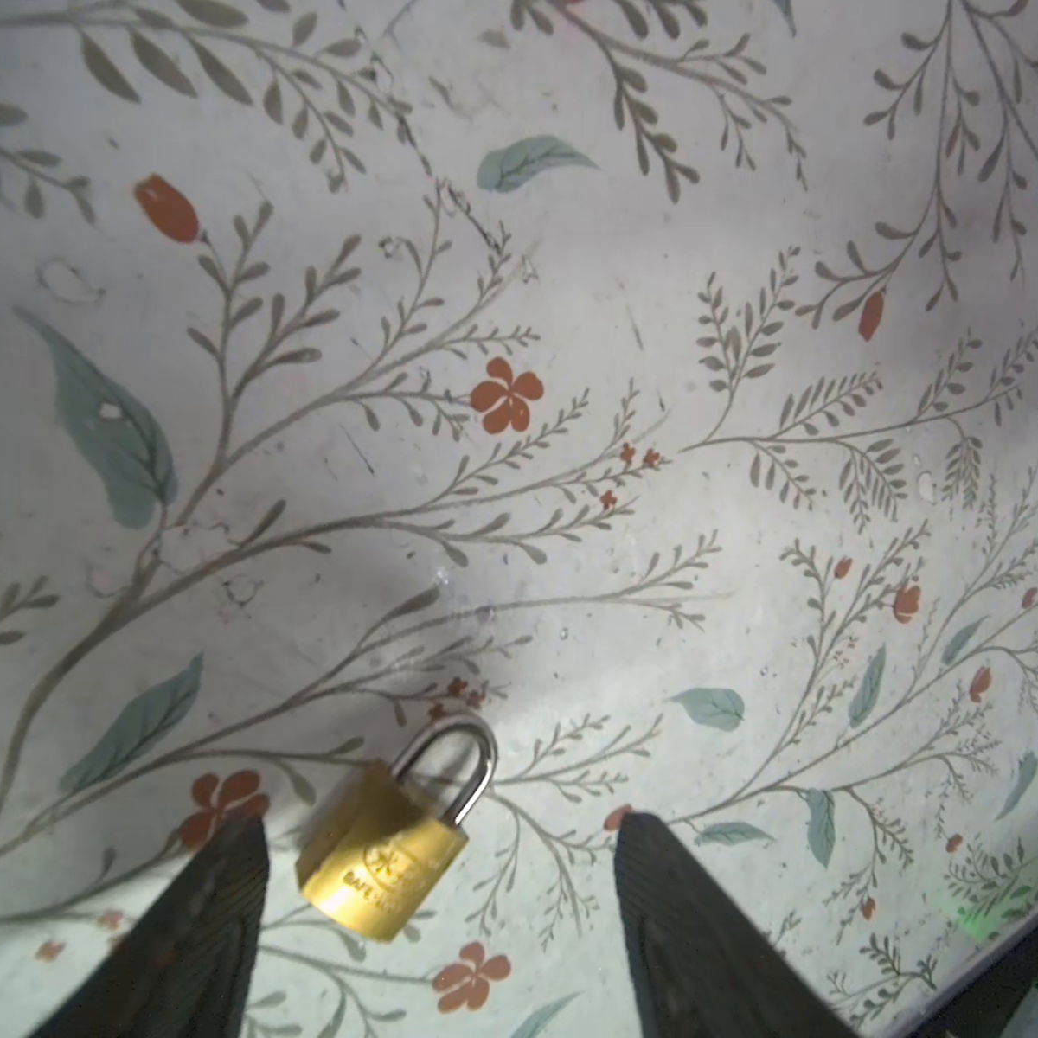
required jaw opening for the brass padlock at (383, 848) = 2.3 centimeters
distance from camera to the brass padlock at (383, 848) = 10.7 centimeters
